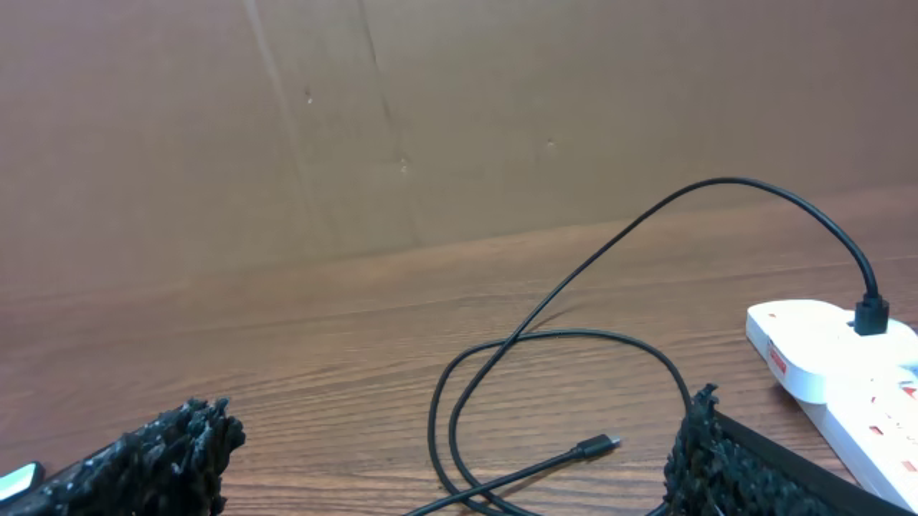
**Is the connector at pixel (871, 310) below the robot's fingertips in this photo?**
Nope

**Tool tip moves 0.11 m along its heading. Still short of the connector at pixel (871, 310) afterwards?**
Yep

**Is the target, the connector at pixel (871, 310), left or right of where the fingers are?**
Right

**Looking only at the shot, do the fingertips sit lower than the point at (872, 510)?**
Nope

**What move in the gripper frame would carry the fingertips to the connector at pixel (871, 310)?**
Right: 0.231 m, then down: 0.063 m, then forward: 0.151 m

